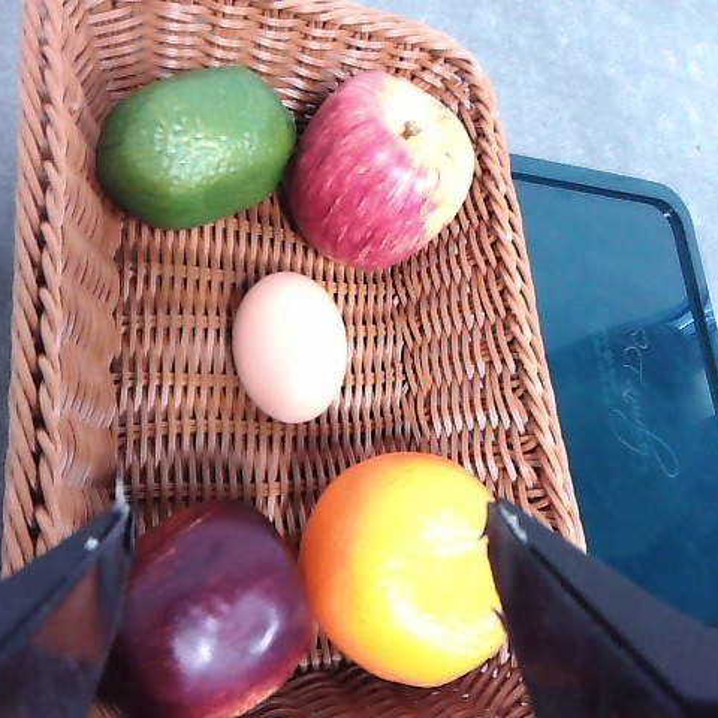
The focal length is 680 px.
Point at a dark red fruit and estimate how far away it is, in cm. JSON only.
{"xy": [213, 611], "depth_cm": 18.9}
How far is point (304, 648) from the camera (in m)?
0.208
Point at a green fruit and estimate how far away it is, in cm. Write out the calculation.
Pixel: (196, 145)
Opposite edges: (100, 181), (290, 112)
Size in pixels = √((290 - 100)² + (181 - 112)²) = 202 px
True size ≈ 7.8 cm
Depth = focal length × true size / size in pixels = 680 × 7.8 / 202 = 26.3 cm
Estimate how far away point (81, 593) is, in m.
0.100
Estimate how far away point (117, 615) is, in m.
0.116
